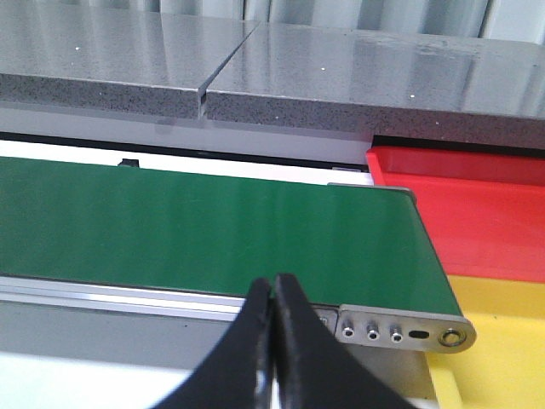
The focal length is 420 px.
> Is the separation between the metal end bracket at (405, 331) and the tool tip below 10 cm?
no
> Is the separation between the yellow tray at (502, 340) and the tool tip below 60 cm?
yes
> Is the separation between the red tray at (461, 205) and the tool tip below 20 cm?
no
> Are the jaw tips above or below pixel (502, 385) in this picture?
above
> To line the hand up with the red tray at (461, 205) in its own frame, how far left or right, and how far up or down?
21.9 cm to the right; 11.5 cm down
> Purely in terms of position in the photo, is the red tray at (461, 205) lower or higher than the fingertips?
higher
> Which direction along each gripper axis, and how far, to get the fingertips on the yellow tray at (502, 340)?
17.3 cm to the right; 14.6 cm down; 16.6 cm forward
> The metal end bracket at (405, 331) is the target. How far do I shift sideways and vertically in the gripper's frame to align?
7.7 cm to the right; 9.3 cm down
